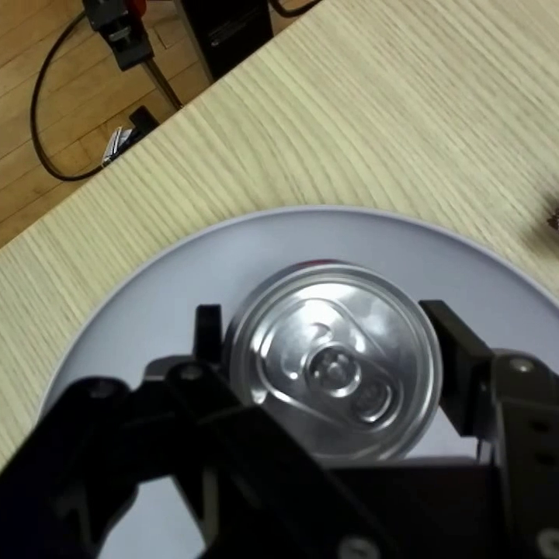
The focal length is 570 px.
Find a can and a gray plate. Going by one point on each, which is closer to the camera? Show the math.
Can: at (334, 362), depth ≈ 15.6 cm
Gray plate: at (217, 265), depth ≈ 27.0 cm
Depths: 15.6 < 27.0
Closer: can
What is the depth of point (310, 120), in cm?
27.8
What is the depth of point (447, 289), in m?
0.25
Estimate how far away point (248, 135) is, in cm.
28.3
